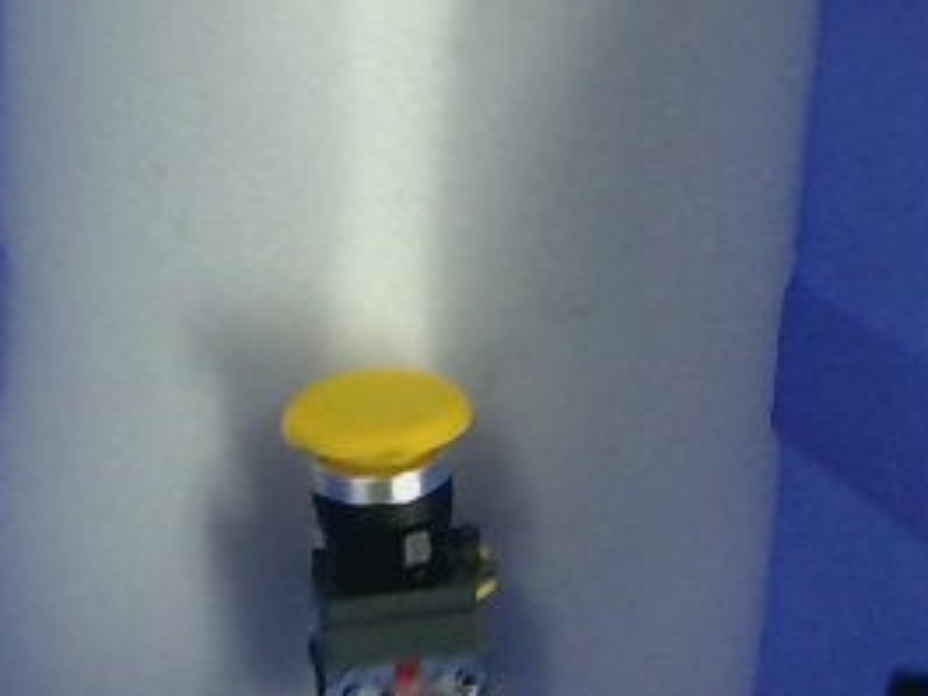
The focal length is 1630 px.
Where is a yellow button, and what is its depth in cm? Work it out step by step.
Pixel: (365, 421)
Edge pixels: (285, 423), (471, 423)
Span in the image = 471 - 285 = 186 px
True span ≈ 3.9 cm
Distance from the camera = focal length · true span / span in the image = 1630 · 3.9 / 186 = 34.2 cm
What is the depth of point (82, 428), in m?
0.353
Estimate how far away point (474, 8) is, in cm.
34.7
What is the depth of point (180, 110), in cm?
34.5
